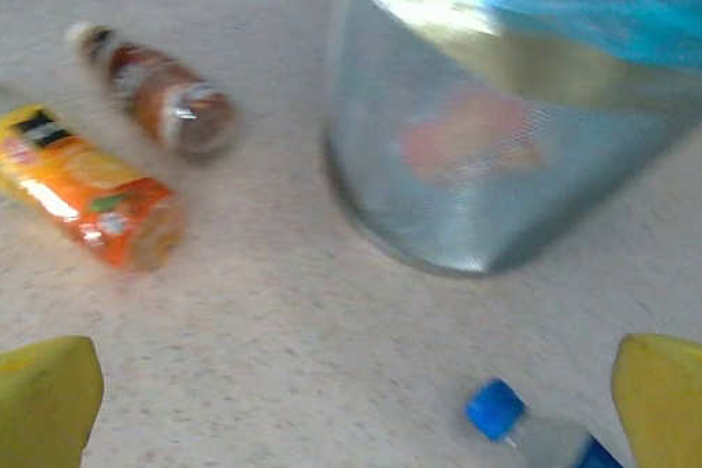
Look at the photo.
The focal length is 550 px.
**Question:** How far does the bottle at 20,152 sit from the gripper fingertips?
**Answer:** It's 12.5 inches.

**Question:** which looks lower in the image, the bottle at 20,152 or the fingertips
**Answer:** In the image, the fingertips appear lower than the bottle at 20,152.

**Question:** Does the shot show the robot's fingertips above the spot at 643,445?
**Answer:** Yes.

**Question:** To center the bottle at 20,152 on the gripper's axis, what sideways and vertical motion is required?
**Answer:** Move 8.1 inches left and 2.8 inches down.

